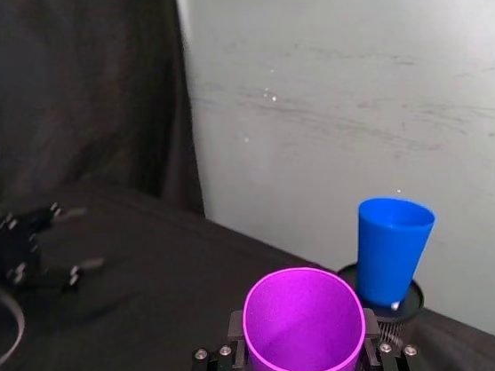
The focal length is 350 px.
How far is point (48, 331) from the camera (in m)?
0.389
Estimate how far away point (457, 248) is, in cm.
66.1
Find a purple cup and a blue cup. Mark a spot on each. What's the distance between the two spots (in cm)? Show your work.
Purple cup: pixel (304, 315), depth ≈ 17.1 cm
Blue cup: pixel (379, 272), depth ≈ 29.4 cm
Difference across the image ≈ 7.2 cm
Depth difference = 29.4 - 17.1 = 12.3 cm
Distance = √(difference across the image² + depth difference²) = √(7.2² + 12.3²) = 14.3 cm
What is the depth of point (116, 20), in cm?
74.7
